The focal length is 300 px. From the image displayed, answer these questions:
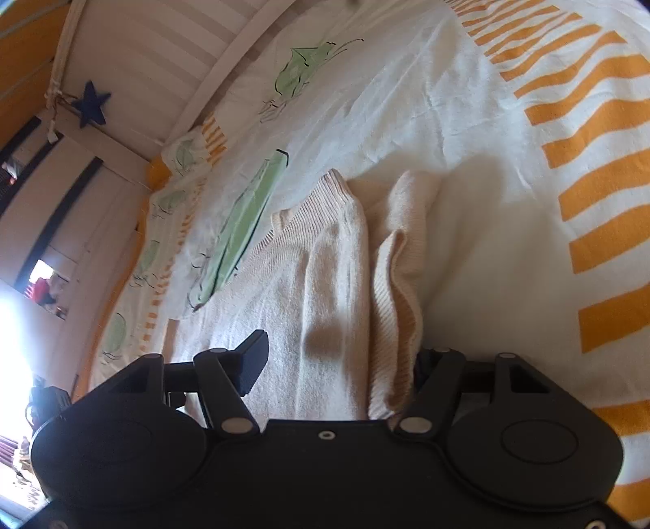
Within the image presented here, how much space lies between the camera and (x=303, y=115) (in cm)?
42.7

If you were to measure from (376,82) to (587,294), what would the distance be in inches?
11.64

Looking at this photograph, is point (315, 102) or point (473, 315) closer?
point (473, 315)

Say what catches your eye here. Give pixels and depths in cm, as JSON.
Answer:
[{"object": "white slatted bed rail", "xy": [170, 61], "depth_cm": 84.0}]

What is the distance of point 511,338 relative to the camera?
0.297 feet

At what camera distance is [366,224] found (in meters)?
0.148

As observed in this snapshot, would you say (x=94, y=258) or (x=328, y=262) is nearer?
(x=328, y=262)

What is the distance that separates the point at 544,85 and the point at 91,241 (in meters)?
1.372

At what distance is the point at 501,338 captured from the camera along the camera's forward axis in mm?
93

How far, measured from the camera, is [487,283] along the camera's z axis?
0.108 meters

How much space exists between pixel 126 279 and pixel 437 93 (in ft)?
3.571

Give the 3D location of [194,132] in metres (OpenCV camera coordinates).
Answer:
(-0.519, -0.519, 1.008)

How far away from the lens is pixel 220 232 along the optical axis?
20.04 inches

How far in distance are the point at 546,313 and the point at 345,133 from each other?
0.245 metres

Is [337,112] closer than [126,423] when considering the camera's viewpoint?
No

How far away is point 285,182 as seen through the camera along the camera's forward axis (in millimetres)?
322

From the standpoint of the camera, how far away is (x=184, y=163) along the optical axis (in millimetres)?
1036

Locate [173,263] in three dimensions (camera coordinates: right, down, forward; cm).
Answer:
(-39.7, -0.8, 70.4)
